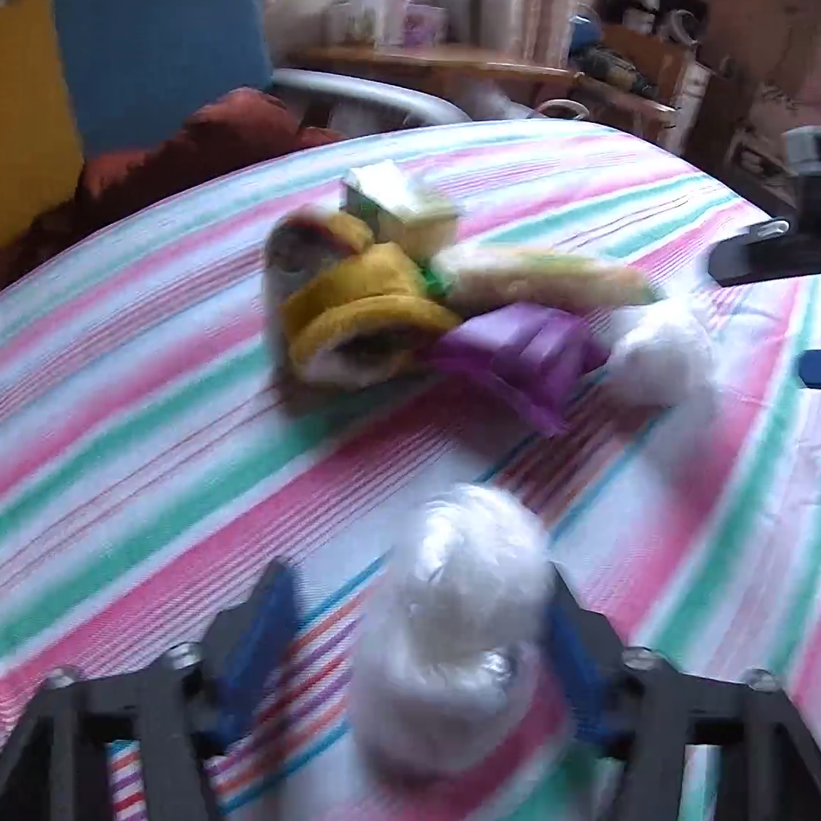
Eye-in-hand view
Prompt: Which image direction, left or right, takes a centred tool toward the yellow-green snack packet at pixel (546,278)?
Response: Right

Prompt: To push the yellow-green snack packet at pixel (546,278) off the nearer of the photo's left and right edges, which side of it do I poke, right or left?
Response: Left

